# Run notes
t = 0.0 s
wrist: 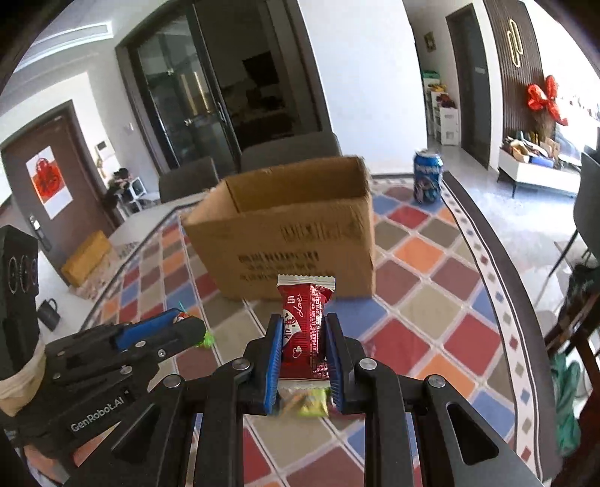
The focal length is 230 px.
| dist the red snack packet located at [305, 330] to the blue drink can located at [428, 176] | 0.417 m |
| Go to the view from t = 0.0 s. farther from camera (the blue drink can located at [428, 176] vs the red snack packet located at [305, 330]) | the blue drink can |
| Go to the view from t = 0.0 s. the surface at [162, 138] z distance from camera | 1.556 m |
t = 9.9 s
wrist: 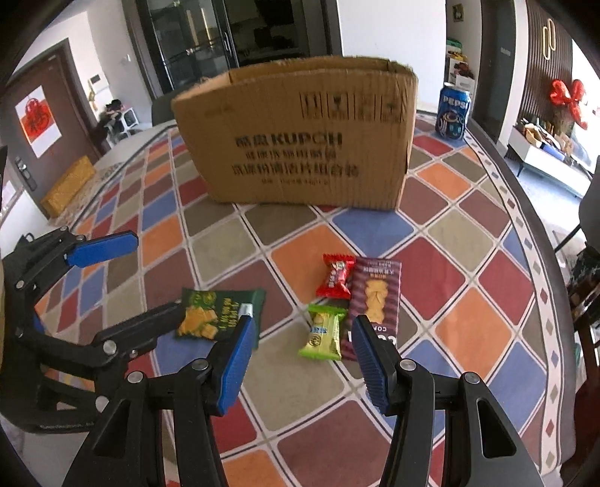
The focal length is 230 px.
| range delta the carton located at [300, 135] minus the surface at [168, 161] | -0.236 m |
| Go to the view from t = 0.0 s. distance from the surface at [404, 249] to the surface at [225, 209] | 0.303 m |
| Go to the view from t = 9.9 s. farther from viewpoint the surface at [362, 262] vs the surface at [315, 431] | the surface at [362, 262] |
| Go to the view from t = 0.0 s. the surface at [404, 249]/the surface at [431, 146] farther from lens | the surface at [431, 146] |
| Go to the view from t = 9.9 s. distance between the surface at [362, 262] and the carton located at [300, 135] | 0.125 m |
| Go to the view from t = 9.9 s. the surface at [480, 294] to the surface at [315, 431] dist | 0.187 m |
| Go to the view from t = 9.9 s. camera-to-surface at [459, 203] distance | 0.239 m |
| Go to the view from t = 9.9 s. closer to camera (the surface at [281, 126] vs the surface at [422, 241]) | the surface at [281, 126] |
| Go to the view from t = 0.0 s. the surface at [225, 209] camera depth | 0.367 m |
